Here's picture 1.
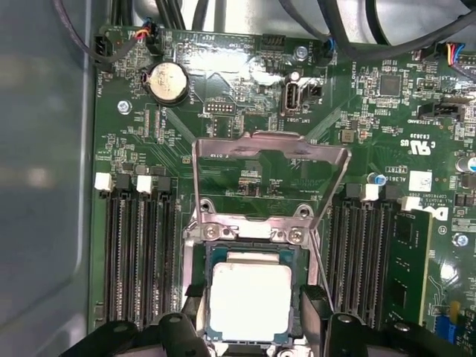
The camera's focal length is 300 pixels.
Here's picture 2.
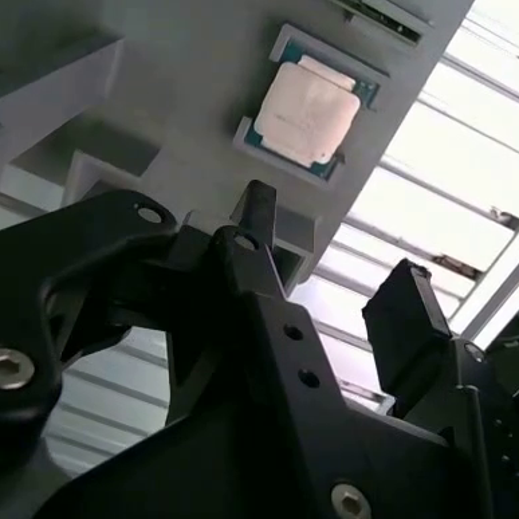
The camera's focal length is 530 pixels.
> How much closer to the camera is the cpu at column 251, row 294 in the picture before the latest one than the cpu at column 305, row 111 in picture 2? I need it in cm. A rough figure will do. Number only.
10
